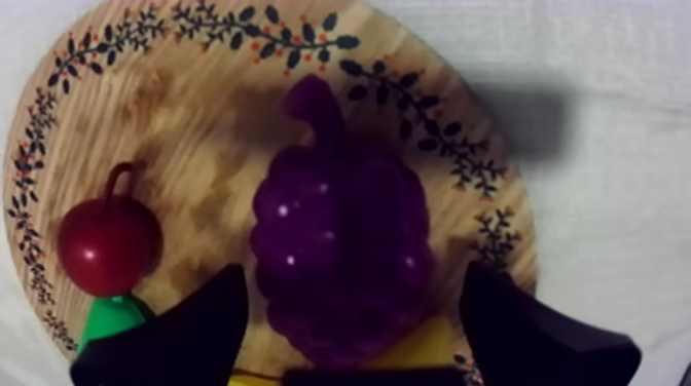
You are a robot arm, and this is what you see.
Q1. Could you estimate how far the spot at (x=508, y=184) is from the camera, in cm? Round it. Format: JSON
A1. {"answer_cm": 16}

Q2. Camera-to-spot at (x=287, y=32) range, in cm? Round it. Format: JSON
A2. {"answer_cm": 15}

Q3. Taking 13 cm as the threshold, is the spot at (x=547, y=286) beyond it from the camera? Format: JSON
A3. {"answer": true}

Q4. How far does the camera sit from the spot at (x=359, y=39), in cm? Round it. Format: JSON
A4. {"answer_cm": 15}

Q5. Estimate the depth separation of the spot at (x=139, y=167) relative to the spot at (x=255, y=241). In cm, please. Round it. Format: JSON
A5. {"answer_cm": 4}

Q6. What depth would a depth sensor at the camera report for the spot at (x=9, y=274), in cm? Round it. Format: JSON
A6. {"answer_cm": 22}

